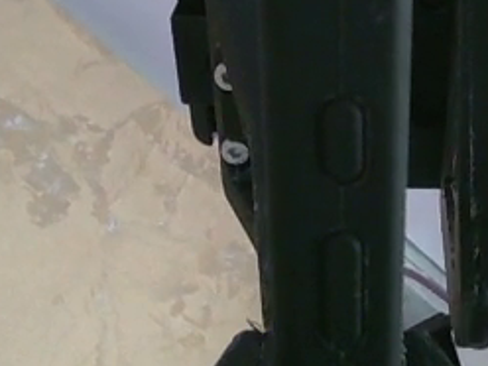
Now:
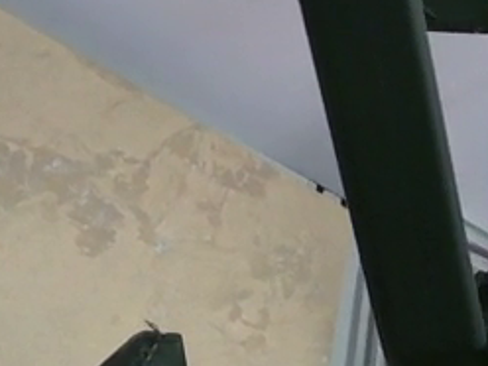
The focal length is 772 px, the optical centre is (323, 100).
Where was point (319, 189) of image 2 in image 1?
hidden
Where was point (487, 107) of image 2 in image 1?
hidden
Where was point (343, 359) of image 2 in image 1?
out of view
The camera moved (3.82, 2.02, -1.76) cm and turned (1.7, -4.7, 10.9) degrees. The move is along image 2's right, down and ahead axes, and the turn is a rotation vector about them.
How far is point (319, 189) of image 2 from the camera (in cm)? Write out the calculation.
Match in image 1: hidden, so can't triangulate
Estimated depth ~ 78.3 cm
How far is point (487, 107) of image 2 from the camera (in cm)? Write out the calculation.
Match in image 1: hidden, so can't triangulate
Estimated depth ~ 80.3 cm
